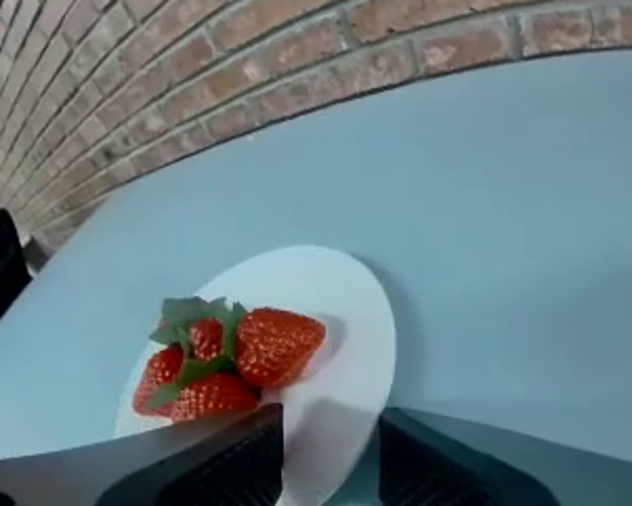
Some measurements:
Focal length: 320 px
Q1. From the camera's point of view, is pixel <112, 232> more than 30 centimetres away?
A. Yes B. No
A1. A

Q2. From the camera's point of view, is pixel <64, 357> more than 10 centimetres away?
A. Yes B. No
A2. A

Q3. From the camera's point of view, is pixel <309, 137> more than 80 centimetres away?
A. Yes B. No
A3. B

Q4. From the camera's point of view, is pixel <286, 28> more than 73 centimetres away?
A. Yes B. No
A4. B

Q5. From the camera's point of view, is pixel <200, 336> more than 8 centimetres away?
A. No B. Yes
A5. B

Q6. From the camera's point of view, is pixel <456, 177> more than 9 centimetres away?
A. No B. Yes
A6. B

